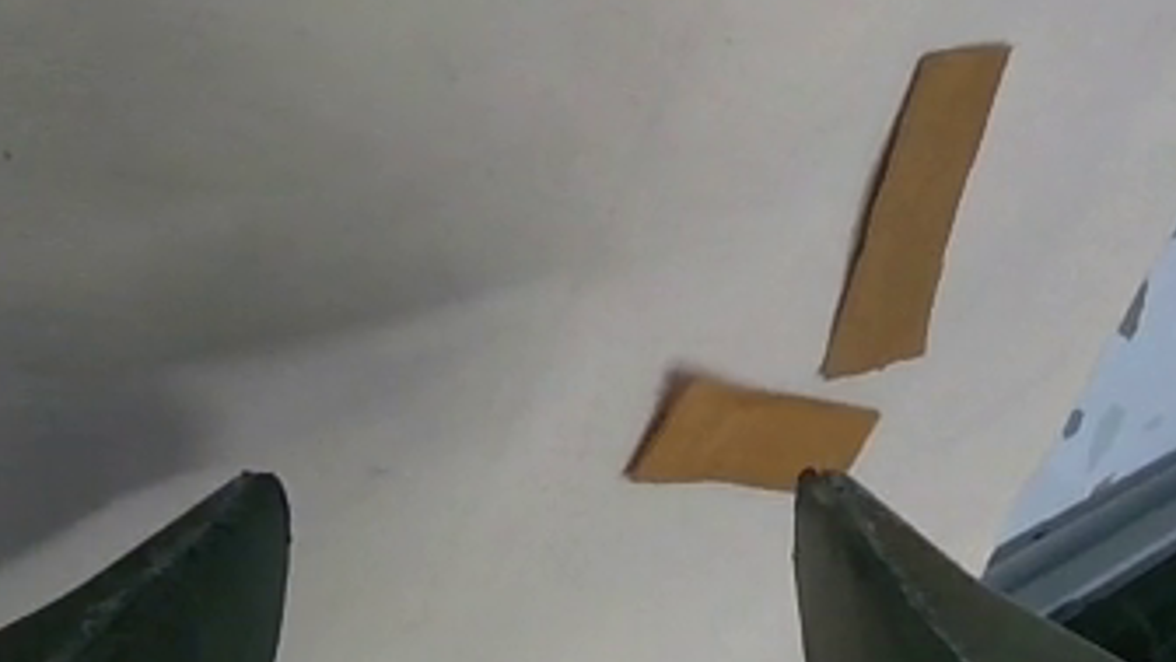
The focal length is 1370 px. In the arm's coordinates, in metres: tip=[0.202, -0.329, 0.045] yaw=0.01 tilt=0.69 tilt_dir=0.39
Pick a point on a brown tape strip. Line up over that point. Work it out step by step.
Brown tape strip: pixel (894, 278)
Spot straight below the gripper: (399, 351)
Offset right in the picture: about 0.093 m
Offset up in the picture: about -0.027 m (as if seen from straight overhead; perspective puts the point's pixel above the landing spot)
Picture right, in the arm's axes = (cos(yaw), sin(yaw)) = (cos(0.01), sin(0.01)) = (1.000, 0.010)
Picture up, in the arm's axes = (-sin(yaw), cos(yaw)) = (-0.010, 1.000)
Move = offset right * picture right + offset up * picture up = 0.093 * (1.000, 0.010) + (-0.027) * (-0.010, 1.000) = (0.093, -0.026) m
New position = tip + move = (0.202, -0.329) + (0.093, -0.026) = (0.295, -0.355) m
Length of the move = sqrt(0.093^2 + (-0.026)^2) = 0.097 m
Already lined up (within 0.02 m)? 0.097 >= 0.02, so no
